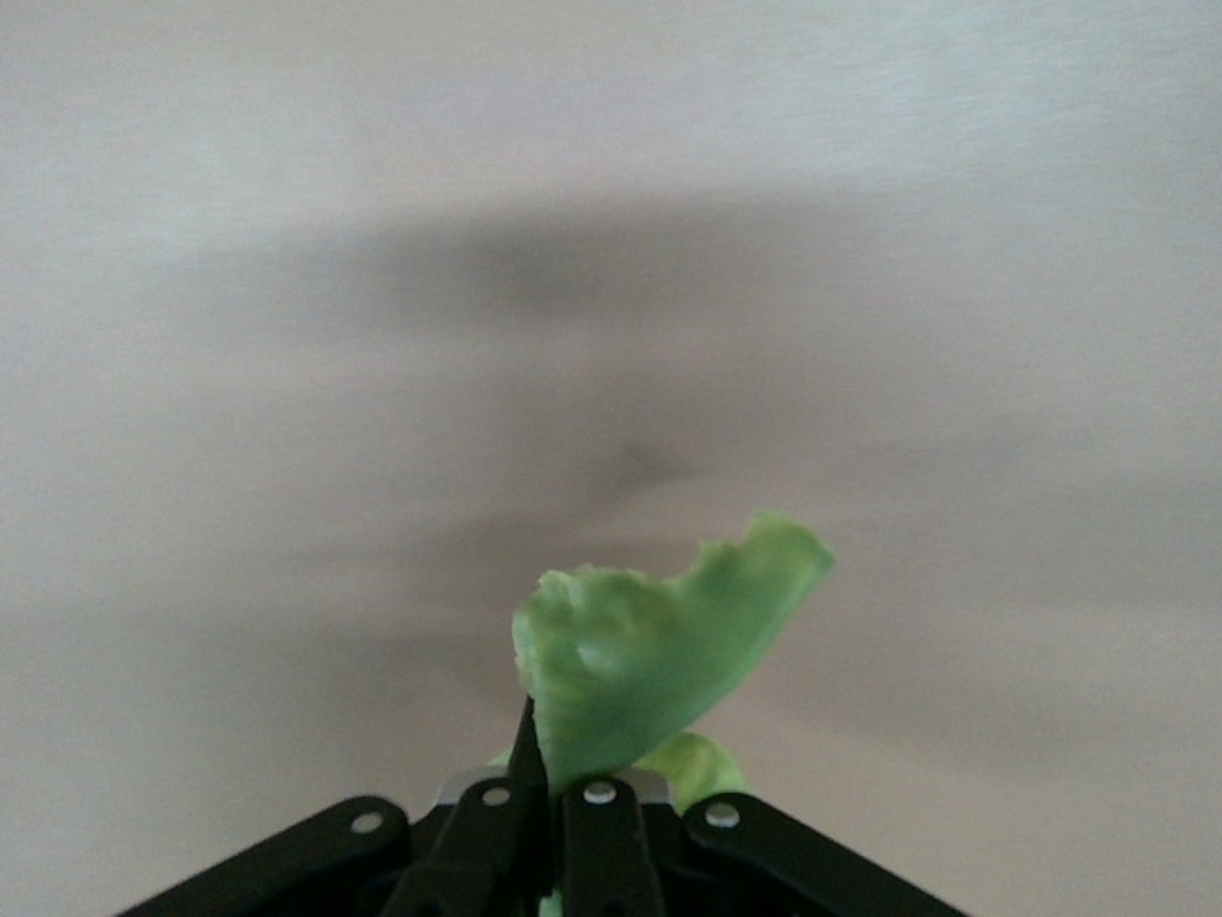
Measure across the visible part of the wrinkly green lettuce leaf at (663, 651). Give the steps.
True size: about 5.0 cm
Edges: (528, 689), (789, 616)
Size in pixels = sqrt((789 - 528)^2 + (689 - 616)^2) = 271 px
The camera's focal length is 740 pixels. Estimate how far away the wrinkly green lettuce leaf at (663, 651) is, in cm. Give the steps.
Distance = focal length * true size / size in pixels = 740 * 5.0 / 271 = 13.7 cm
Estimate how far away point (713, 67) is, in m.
0.180
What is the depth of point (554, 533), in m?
0.236
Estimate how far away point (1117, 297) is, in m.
0.183
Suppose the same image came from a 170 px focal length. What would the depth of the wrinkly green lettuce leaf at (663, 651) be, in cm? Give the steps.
Distance = focal length * true size / size in pixels = 170 * 5.0 / 271 = 3.1 cm
